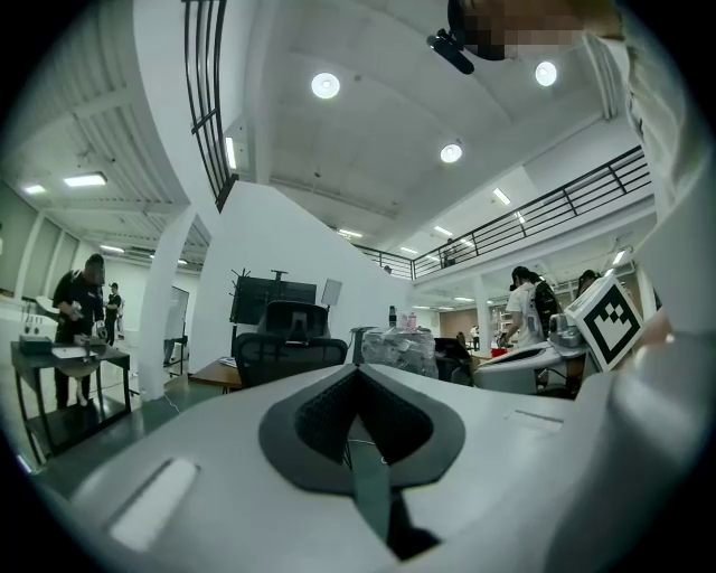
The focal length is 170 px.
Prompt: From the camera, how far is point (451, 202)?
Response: 562.9 cm.

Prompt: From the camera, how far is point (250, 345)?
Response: 59.4 cm.

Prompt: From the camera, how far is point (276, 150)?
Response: 415.5 cm.

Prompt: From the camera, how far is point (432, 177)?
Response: 488.1 cm.

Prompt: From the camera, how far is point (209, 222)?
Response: 194.9 cm.

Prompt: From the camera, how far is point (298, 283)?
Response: 239.9 cm.

